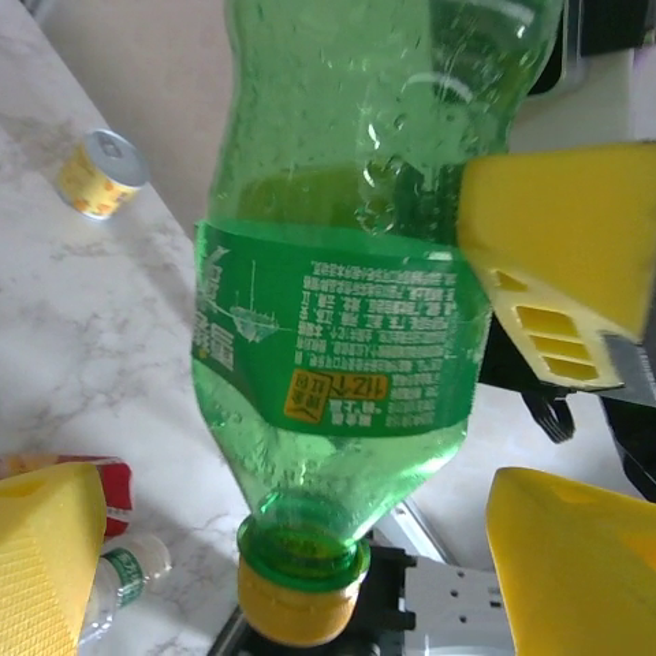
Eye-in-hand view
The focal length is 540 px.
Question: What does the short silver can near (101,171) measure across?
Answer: 96 mm.

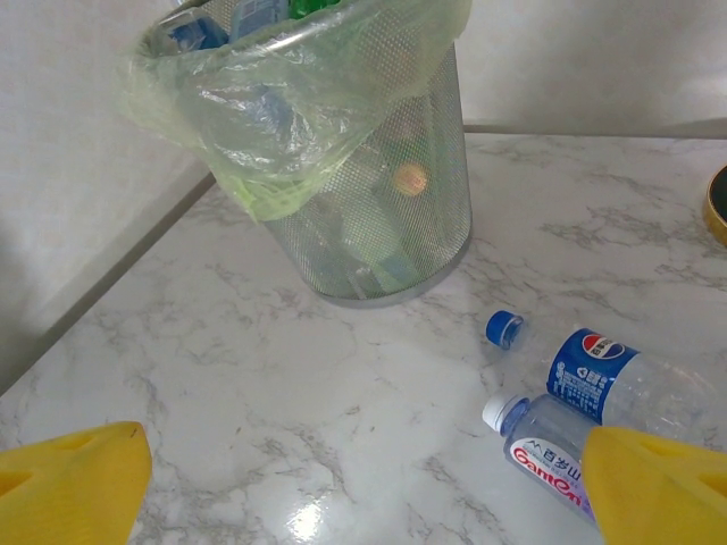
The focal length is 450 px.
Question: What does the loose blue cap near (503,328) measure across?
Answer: 25 mm.

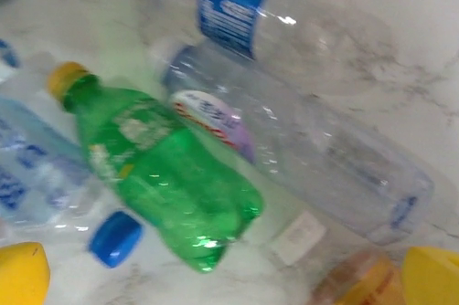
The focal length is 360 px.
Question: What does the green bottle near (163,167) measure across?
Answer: 57 mm.

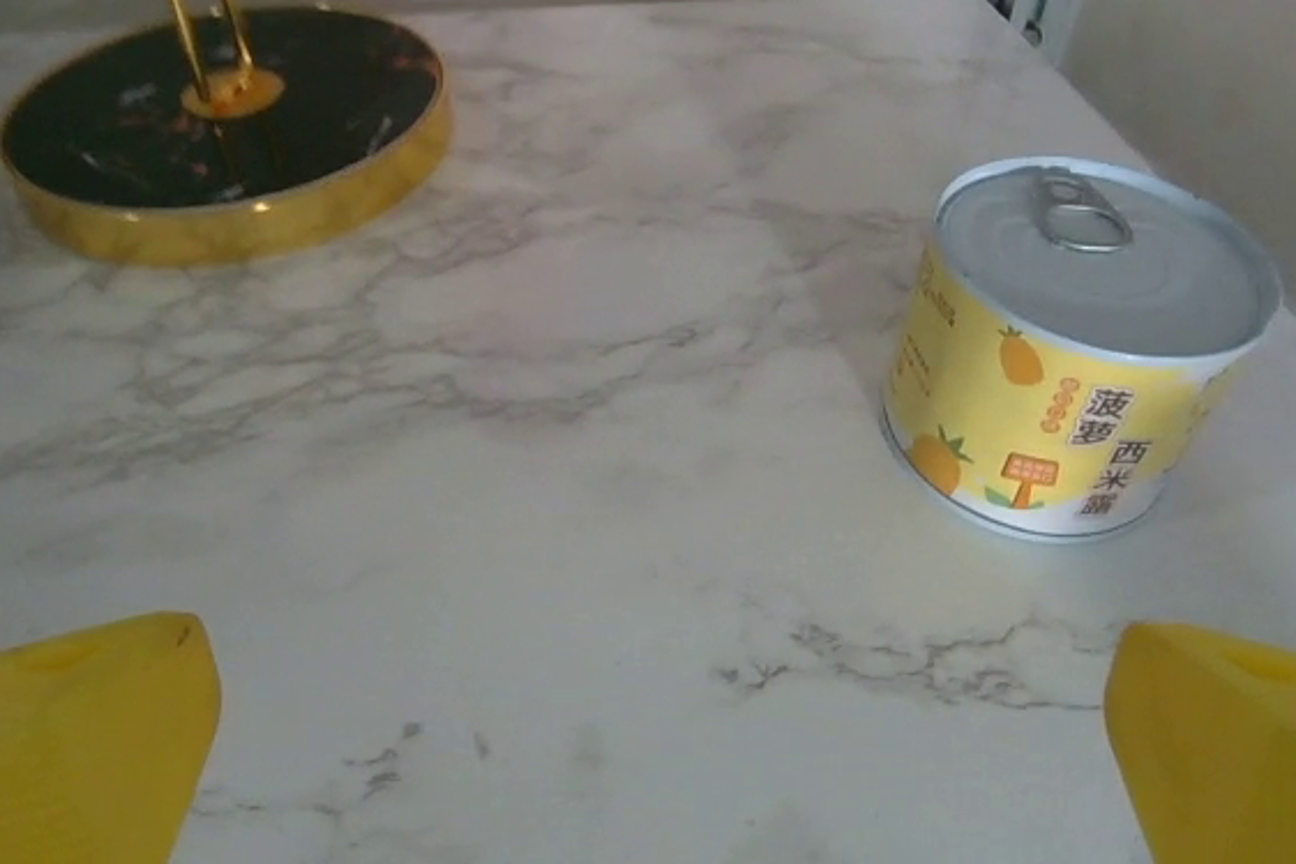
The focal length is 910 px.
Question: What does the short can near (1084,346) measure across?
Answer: 71 mm.

